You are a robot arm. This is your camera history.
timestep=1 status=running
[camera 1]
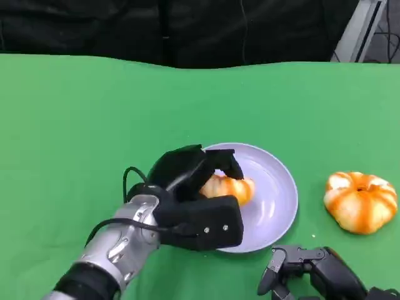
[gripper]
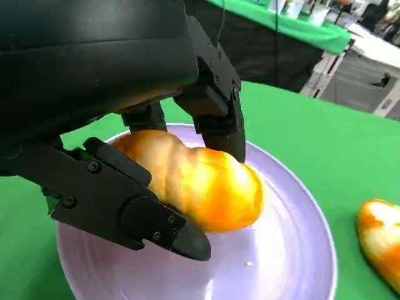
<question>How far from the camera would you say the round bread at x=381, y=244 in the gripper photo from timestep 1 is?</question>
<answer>Roughly 0.197 m.</answer>
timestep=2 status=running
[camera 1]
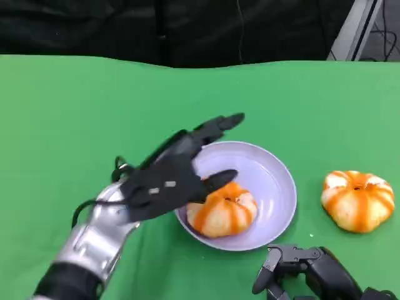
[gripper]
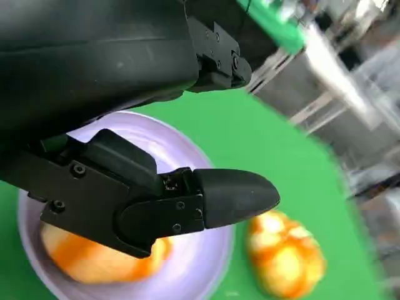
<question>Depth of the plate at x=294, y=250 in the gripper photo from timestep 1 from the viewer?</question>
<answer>Roughly 0.190 m.</answer>
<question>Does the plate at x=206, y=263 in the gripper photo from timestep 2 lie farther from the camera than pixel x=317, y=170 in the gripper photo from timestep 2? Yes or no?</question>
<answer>No.</answer>
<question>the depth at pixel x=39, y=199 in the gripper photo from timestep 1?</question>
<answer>Roughly 0.179 m.</answer>
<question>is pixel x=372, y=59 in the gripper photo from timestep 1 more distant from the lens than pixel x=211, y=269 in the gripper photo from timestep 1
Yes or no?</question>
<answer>Yes.</answer>
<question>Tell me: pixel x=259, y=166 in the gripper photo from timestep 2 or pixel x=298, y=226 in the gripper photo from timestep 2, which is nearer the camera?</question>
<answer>Pixel x=298, y=226 in the gripper photo from timestep 2.</answer>
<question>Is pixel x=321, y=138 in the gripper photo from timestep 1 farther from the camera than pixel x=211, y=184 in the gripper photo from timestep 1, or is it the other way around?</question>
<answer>Pixel x=321, y=138 in the gripper photo from timestep 1.</answer>
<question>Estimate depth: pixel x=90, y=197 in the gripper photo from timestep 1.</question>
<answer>Roughly 0.079 m.</answer>
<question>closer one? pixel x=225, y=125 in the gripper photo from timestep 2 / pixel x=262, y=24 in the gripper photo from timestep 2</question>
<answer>Pixel x=225, y=125 in the gripper photo from timestep 2.</answer>
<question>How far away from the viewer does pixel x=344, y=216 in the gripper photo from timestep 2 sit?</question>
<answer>Roughly 0.511 m.</answer>
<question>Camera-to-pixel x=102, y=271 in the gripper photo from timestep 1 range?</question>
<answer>Roughly 0.146 m.</answer>
